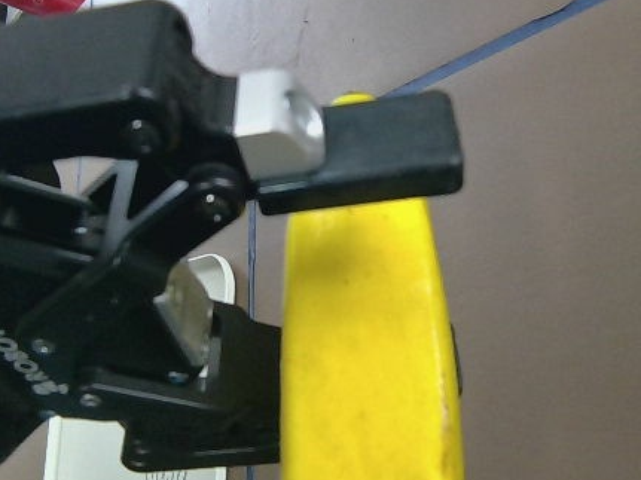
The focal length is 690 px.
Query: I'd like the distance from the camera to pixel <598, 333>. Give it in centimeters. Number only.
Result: 35.8
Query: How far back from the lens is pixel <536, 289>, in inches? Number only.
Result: 15.3
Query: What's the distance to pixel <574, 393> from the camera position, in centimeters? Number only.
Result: 36.1
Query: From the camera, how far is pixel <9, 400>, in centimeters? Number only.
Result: 18.2
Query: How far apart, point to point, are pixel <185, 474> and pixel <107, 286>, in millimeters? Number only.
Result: 517
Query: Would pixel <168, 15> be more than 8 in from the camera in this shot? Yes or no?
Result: No
